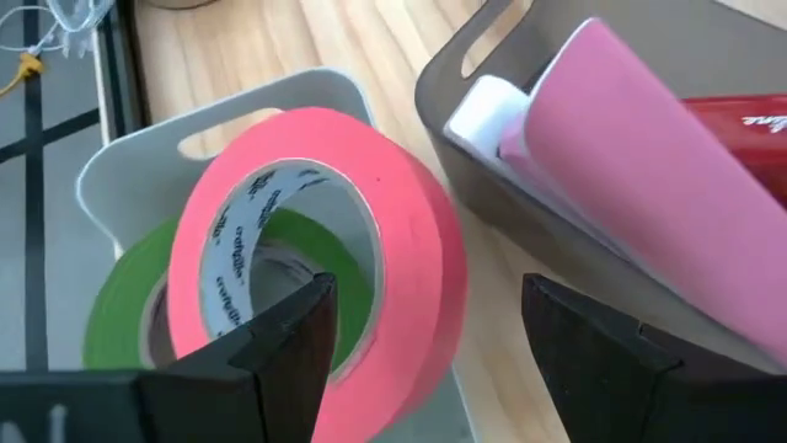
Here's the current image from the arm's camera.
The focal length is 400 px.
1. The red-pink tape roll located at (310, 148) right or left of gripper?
left
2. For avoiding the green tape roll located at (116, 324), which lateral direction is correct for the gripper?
right
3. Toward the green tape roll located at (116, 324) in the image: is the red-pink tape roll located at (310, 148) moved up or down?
down
